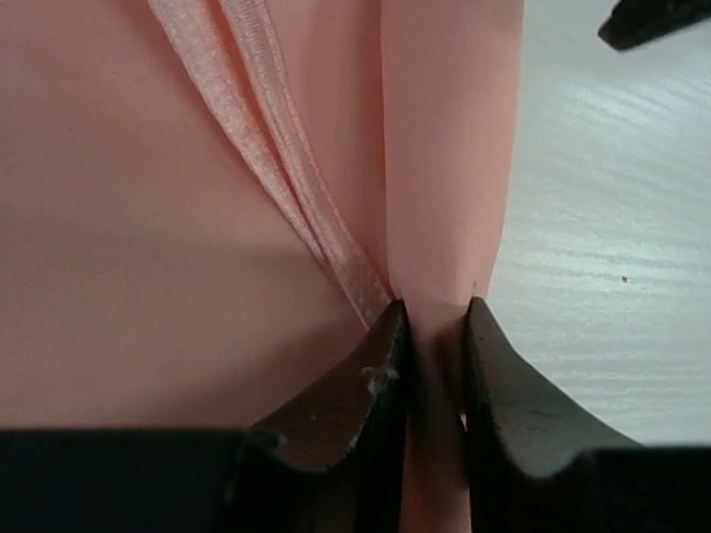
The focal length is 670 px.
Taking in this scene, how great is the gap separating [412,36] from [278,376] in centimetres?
8.1

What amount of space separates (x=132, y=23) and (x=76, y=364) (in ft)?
0.210

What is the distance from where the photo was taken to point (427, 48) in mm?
151

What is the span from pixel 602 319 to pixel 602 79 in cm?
7.2

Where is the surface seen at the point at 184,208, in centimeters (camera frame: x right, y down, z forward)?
(-3.3, -1.1, 13.4)

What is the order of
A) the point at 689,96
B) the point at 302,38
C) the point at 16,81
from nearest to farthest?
the point at 16,81, the point at 302,38, the point at 689,96

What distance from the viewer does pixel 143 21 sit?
13.2cm

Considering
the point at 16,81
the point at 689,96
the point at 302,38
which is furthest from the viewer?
the point at 689,96

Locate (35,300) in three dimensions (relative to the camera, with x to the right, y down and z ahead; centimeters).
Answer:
(-5.4, 0.6, 12.2)

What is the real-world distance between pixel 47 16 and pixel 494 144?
94 millimetres

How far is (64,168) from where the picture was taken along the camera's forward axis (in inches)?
4.93

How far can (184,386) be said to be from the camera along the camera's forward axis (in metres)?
0.133

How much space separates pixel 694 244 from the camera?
0.689 feet

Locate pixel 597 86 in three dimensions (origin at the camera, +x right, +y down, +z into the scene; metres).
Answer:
(0.073, -0.054, 0.193)

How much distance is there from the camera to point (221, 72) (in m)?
0.137

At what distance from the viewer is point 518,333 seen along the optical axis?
0.568ft

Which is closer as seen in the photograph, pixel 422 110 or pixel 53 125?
pixel 53 125

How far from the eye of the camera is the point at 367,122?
0.152 m

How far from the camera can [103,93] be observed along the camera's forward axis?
129mm

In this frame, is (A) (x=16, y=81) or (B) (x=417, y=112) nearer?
(A) (x=16, y=81)

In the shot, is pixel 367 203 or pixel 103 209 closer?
pixel 103 209

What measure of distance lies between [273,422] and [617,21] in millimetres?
97

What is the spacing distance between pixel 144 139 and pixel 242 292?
35 millimetres
